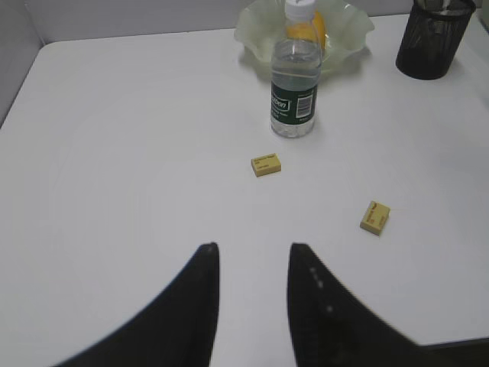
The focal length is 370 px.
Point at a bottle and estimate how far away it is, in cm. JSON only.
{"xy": [298, 53], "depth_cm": 42.7}
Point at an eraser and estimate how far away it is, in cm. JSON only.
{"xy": [376, 215], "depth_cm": 40.2}
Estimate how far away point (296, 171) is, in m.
0.463
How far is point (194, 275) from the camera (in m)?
0.094
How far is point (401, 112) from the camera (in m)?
0.529
